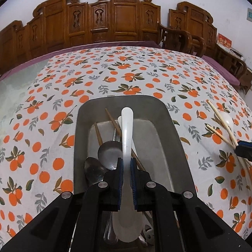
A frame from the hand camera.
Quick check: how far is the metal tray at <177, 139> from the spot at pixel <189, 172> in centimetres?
4.3
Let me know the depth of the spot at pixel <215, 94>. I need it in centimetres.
30.2
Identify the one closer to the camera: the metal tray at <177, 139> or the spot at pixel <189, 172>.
spot at pixel <189, 172>
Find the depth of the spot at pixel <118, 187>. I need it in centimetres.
7.7
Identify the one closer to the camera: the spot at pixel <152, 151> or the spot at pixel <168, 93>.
spot at pixel <152, 151>
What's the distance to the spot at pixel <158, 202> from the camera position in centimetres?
5.9
